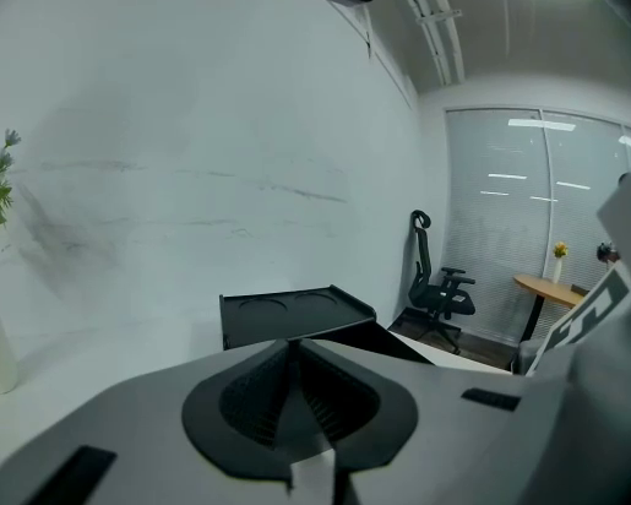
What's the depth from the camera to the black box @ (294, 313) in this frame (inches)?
about 11 inches

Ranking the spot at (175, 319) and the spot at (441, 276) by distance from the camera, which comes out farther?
the spot at (441, 276)

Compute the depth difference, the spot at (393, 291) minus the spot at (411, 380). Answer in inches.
about 57 inches

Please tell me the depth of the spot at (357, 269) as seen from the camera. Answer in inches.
about 35 inches

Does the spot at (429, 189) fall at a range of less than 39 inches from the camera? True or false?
false

